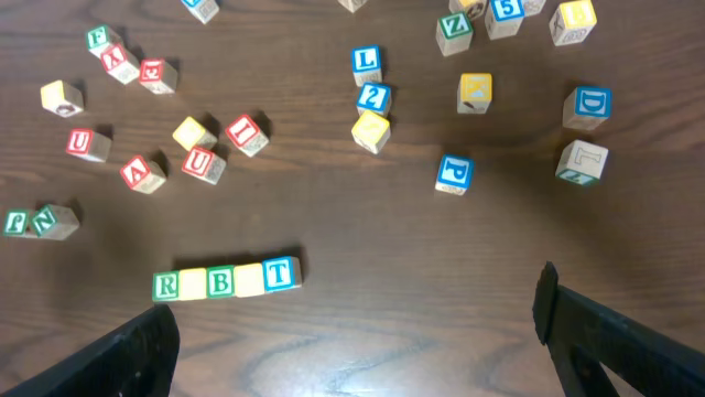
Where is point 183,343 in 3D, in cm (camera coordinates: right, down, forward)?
(-17.8, 15.8, 38.1)

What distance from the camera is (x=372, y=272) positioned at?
36.7 cm

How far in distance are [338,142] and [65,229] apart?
33.9 centimetres

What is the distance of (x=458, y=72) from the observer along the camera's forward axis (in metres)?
0.401

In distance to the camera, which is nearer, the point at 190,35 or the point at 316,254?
the point at 316,254

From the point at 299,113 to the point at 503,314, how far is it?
1.004 feet

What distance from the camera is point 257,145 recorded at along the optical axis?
40.5 cm

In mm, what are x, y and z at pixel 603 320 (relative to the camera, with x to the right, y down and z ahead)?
(53, 26, 73)

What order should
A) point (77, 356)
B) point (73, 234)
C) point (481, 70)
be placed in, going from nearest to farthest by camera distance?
1. point (77, 356)
2. point (481, 70)
3. point (73, 234)

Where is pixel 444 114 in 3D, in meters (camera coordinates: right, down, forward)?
(0.105, -0.091, 0.393)

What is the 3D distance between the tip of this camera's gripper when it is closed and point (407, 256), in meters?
0.278

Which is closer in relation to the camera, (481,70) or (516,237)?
(516,237)

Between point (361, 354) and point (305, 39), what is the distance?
1.207 feet

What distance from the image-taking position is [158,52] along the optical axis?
18.58 inches

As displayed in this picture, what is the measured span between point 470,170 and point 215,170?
275mm

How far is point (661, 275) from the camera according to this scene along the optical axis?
32.7 centimetres

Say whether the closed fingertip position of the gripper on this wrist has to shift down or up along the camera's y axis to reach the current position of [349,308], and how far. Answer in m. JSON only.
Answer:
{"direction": "down", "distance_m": 0.078}

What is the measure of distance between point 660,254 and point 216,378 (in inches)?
17.73

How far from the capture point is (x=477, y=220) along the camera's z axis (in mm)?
363

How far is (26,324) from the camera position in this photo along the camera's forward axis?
414 mm

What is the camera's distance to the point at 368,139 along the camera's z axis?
0.369 meters

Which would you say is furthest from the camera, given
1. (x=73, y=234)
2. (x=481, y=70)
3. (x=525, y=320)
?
(x=73, y=234)

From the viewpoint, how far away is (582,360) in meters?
0.080

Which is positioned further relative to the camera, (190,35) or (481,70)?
(190,35)

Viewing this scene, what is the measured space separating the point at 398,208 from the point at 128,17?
0.460 meters

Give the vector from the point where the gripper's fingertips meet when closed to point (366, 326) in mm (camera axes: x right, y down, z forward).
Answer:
(17, 95, 262)

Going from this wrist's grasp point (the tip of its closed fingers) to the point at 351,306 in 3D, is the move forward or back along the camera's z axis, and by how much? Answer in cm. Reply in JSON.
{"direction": "forward", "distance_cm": 26.8}
